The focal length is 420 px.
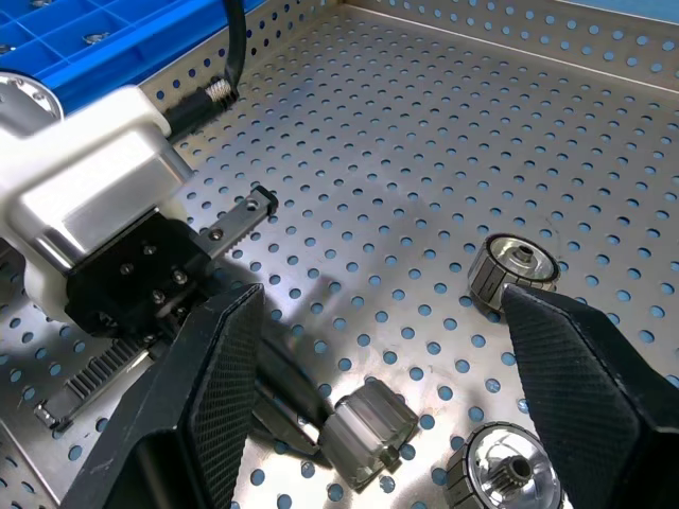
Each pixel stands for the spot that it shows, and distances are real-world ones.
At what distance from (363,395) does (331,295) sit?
73mm

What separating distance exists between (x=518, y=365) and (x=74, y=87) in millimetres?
309

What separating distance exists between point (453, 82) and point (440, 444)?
26.5cm

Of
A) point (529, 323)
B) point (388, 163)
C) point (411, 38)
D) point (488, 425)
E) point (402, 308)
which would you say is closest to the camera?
point (529, 323)

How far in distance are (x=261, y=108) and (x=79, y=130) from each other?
249 mm

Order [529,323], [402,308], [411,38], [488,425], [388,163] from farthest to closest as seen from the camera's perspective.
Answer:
1. [411,38]
2. [388,163]
3. [402,308]
4. [488,425]
5. [529,323]

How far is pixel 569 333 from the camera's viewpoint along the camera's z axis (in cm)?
7.6

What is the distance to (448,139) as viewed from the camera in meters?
0.288

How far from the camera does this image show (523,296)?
9.5cm

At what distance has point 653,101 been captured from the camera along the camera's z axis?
29.5 cm

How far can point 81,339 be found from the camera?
0.760 feet

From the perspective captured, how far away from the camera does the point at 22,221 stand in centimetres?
9.3

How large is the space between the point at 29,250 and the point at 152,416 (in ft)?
0.246

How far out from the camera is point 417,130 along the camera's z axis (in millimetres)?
296

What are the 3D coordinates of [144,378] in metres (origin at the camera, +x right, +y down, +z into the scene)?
(-0.030, 0.019, 0.067)

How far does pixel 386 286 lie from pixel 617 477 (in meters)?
0.168

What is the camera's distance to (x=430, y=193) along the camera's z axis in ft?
0.861

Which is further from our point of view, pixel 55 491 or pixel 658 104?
pixel 658 104

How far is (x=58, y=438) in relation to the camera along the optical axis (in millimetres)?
200

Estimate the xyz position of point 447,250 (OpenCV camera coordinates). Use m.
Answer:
(0.064, -0.004, 0.237)

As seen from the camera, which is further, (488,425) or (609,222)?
(609,222)

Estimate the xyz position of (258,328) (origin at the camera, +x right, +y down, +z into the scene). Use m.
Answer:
(-0.018, 0.017, 0.101)

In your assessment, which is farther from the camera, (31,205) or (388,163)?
(388,163)
